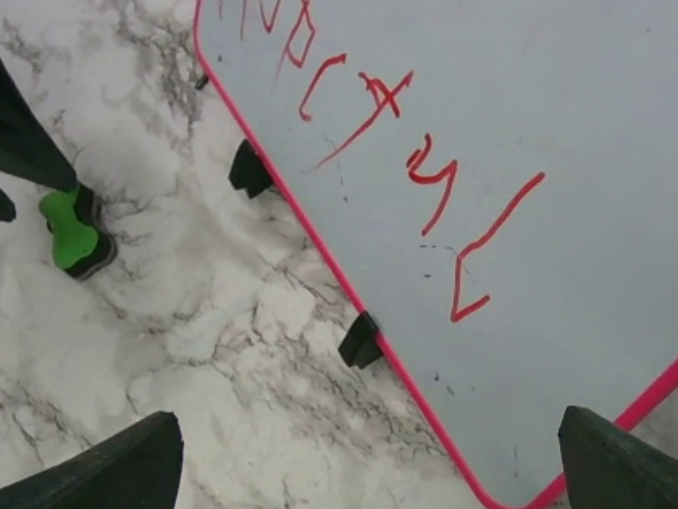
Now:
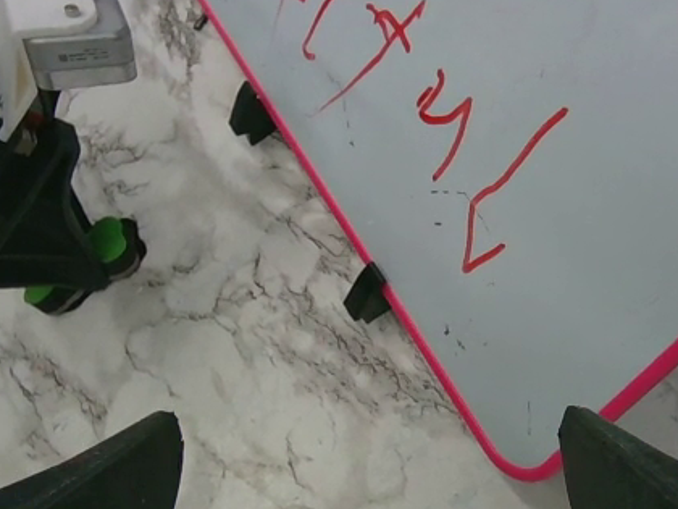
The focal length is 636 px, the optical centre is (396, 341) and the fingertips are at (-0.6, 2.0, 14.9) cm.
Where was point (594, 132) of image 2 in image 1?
[572, 192]
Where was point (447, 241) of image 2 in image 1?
[436, 292]
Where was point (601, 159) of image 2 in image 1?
[577, 218]
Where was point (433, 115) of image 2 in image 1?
[421, 175]
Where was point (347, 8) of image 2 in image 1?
[341, 76]
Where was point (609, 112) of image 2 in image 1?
[584, 176]
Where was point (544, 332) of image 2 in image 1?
[529, 377]
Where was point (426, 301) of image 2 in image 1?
[417, 348]
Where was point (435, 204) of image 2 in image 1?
[424, 257]
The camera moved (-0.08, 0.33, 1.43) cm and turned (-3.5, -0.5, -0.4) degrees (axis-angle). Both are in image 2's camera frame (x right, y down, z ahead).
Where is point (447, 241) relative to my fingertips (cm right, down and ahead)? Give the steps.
In image 1: (436, 292)
Lens distortion: small
Corrected for the turn = (436, 292) rotated by (3.5, 0.5, 0.4) degrees = (442, 253)
Disparity in y = 253 - 241 = 12 px
Pixels from centre = 253 - 341 = -88 px
Depth = (focal length * move down - pixels from centre * move ahead) / disparity = (636 * 0.33 - (-88) * 1.43) / 12 = (209.88 - (-125.84)) / 12 = 335.72 / 12 = 28.0 cm
Right of the camera = (x - centre x) * depth / focal length = (447 - 396) * 28.0 / 636 = 2.2 cm
Down from the camera = (y - centre y) * depth / focal length = (241 - 341) * 28.0 / 636 = -4.4 cm
Offset = (right, down, depth) - fingertips = (2.2, -4.4, 28.0) - (-0.6, 2.0, 14.9) = (2.8, -6.4, 13.1) cm
If I closed now, would that point be between the fingertips? no
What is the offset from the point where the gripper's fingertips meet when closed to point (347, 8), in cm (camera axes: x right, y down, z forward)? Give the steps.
In image 1: (341, 76)
Lens distortion: small, but the shift is too small to rely on once the turn is undone
Depth by eye ≈ 30.3 cm
Right of the camera = (x - centre x) * depth / focal length = (347 - 396) * 30.3 / 636 = -2.3 cm
Down from the camera = (y - centre y) * depth / focal length = (8 - 341) * 30.3 / 636 = -15.9 cm
Offset = (right, down, depth) - fingertips = (-2.3, -15.9, 30.3) - (-0.6, 2.0, 14.9) = (-1.7, -17.9, 15.4) cm
If I closed now, would that point be between the fingertips? no
